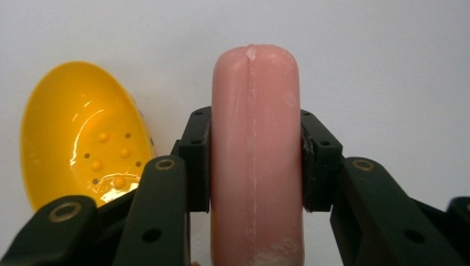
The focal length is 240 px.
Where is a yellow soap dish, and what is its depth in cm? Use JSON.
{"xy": [78, 133], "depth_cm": 17.3}
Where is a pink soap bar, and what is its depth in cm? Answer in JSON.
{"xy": [256, 150], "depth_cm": 7.2}
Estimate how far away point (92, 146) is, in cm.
17.5
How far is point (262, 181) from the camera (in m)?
0.072
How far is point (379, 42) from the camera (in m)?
0.240
